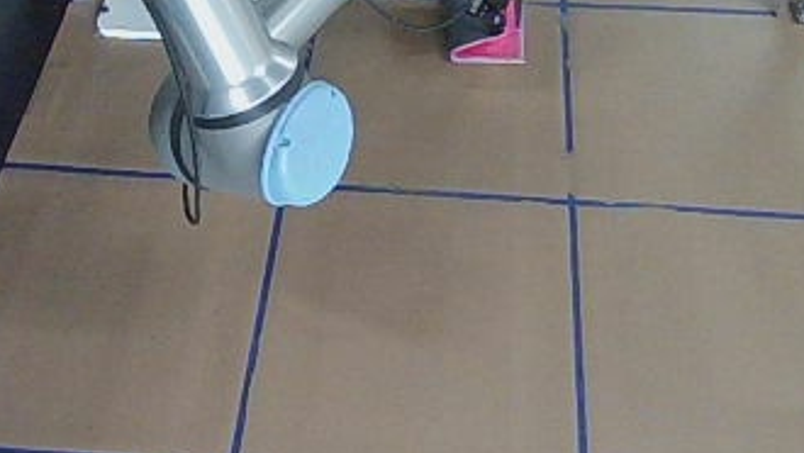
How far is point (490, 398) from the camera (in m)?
1.068
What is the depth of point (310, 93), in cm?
80.1
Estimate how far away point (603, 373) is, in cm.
108.7
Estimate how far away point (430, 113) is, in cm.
133.0
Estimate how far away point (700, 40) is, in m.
1.419
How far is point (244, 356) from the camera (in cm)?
110.2
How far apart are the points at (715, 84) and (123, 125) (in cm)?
88.5
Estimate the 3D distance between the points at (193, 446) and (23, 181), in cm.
48.0
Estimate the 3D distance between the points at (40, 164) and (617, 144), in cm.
82.2
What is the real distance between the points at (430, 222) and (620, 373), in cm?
31.7
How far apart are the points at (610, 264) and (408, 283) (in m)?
0.268
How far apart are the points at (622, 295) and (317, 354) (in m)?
0.394
